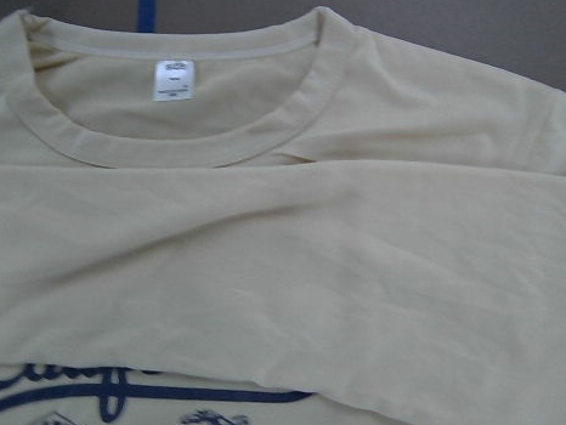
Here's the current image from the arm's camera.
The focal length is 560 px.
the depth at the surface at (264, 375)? approximately 276 mm
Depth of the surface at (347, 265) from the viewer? approximately 293 mm
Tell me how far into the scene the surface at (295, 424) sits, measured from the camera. approximately 276 mm
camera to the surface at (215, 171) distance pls approximately 301 mm
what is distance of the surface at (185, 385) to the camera approximately 278 mm
